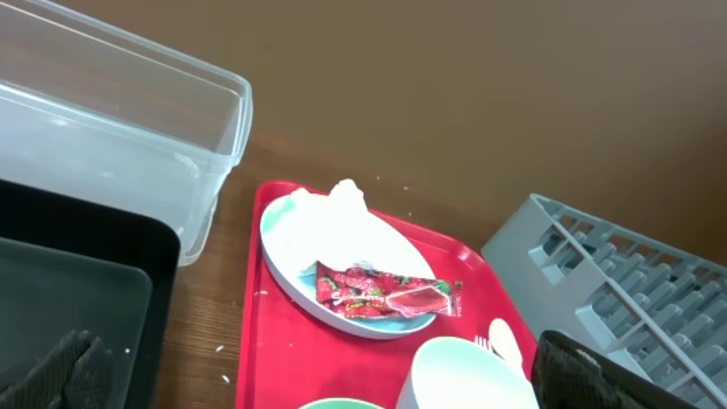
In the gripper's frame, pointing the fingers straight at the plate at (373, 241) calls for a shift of 55 mm right and 179 mm down.
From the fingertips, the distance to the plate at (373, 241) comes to 385 mm.
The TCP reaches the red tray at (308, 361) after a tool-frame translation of 9 mm left, 173 mm down and 163 mm forward.
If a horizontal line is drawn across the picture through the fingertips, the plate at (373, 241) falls above it.
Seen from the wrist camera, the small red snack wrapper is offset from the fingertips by 37 mm right.
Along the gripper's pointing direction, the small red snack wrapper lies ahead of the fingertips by 230 mm.
